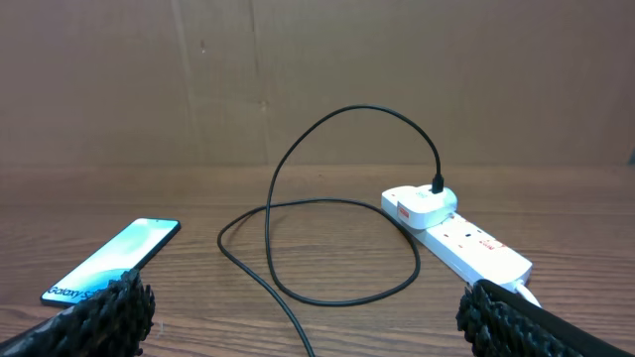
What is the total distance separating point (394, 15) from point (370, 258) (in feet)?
1.26

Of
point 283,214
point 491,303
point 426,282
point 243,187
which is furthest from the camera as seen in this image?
point 243,187

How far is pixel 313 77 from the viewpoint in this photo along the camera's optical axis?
572 millimetres

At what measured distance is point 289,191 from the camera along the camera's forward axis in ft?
1.78

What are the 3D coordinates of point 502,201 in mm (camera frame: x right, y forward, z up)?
(277, 472, -36)

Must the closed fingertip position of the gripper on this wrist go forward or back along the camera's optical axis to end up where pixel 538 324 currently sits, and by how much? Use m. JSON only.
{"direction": "back", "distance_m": 0.027}

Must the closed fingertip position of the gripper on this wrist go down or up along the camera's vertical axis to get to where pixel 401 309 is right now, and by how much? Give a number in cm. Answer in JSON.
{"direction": "down", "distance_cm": 9.3}

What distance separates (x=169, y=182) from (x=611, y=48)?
77.0 centimetres

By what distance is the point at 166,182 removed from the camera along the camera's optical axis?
1.985 ft

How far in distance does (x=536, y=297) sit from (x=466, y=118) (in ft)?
1.13

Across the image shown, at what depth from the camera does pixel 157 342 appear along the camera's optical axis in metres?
0.29

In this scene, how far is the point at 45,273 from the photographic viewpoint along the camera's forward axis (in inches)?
15.27

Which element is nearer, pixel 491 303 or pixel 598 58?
pixel 491 303

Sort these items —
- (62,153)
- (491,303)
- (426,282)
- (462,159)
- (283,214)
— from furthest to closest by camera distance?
(62,153)
(462,159)
(283,214)
(426,282)
(491,303)

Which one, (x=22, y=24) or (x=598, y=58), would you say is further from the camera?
(x=22, y=24)

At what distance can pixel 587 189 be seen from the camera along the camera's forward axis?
0.49 metres

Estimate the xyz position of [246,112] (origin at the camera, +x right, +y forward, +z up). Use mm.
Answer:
(-130, 615, 124)

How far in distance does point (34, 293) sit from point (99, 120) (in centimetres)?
41.4

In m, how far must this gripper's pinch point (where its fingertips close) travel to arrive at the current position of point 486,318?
0.05

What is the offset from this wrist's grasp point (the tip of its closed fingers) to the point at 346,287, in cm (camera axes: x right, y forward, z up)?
(3.4, 24.5, -8.1)

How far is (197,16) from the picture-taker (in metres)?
0.55

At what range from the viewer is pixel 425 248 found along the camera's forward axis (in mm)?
389

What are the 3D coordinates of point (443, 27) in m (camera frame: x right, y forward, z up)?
(0.205, 0.511, 0.240)

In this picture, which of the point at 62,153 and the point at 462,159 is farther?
the point at 62,153

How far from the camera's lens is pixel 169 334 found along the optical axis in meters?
0.30

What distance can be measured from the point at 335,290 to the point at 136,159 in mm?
563

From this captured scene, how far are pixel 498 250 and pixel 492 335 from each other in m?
0.29
